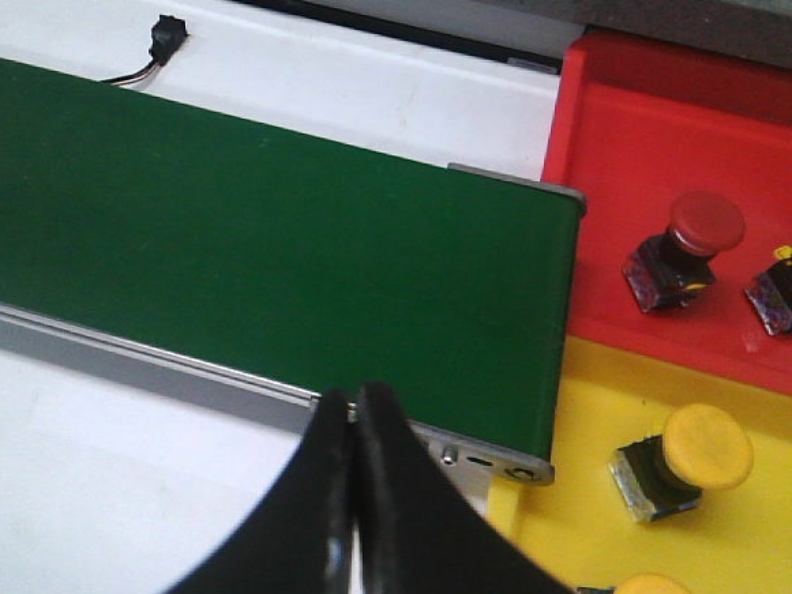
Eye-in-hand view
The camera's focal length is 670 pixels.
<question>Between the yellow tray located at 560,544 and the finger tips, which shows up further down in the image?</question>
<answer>The yellow tray located at 560,544 is further down in the image.</answer>
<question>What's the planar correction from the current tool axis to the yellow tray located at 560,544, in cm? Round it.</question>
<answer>The alignment correction needed for the yellow tray located at 560,544 in the gripper's own frame is 10 centimeters to the right and 18 centimeters down.</answer>
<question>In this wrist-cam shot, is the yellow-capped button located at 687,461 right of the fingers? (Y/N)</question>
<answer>Y</answer>
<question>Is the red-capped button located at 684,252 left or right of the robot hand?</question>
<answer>Right.</answer>
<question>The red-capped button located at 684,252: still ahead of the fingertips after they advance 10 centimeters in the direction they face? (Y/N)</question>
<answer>Y</answer>
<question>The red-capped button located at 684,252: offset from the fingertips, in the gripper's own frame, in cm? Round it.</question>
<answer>The fingertips will meet the red-capped button located at 684,252 after a gripper-frame move of 17 centimeters to the right, 5 centimeters down and 24 centimeters forward.</answer>
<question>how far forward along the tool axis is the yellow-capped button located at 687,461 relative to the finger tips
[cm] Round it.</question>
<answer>Something like 14 centimeters.</answer>
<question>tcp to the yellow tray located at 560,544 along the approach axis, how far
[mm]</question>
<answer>169 millimeters along the approach axis.</answer>
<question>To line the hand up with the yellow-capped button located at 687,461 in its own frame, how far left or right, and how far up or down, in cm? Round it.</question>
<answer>Go 14 centimeters to the right and 11 centimeters down.</answer>
